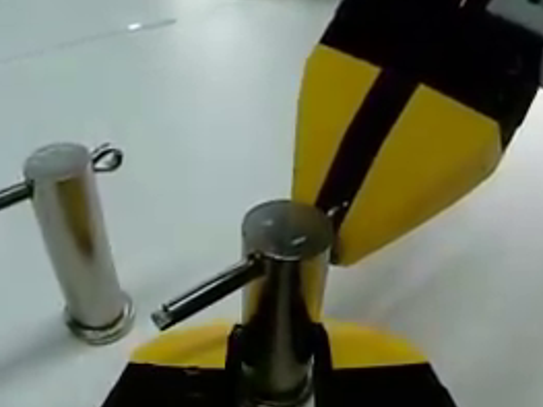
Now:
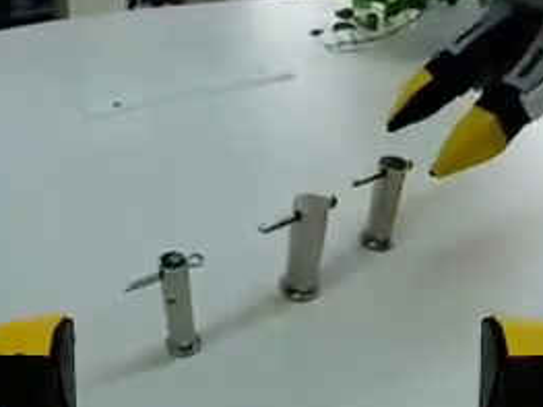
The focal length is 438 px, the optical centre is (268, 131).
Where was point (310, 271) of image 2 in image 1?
[96, 292]
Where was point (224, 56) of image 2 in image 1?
[100, 9]
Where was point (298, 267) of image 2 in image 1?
[70, 285]
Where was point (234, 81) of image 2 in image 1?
[101, 31]
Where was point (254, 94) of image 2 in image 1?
[121, 42]
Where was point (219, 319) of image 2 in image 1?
out of view
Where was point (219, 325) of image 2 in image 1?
out of view
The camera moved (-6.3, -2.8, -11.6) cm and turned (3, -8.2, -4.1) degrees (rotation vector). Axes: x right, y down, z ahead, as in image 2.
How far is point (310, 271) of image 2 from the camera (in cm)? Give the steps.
In image 1: (96, 292)
Lens distortion: too large to triangulate
Estimated depth ≈ 24.0 cm
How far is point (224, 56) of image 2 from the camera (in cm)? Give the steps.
In image 1: (100, 9)
Lens distortion: too large to triangulate
Estimated depth ≈ 69.6 cm
